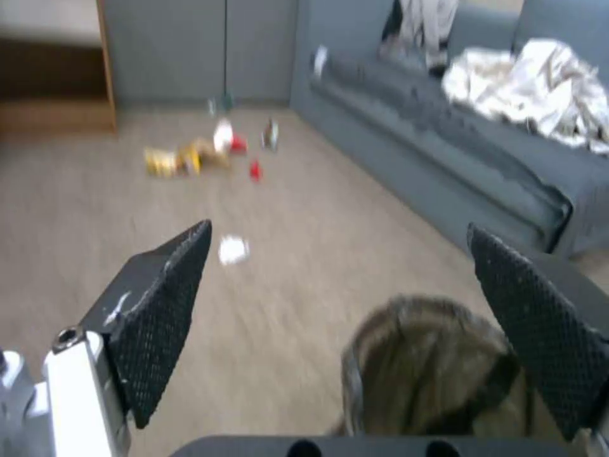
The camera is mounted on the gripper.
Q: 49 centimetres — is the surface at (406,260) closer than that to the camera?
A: Nope.
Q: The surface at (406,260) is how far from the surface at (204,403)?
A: Roughly 641 millimetres.
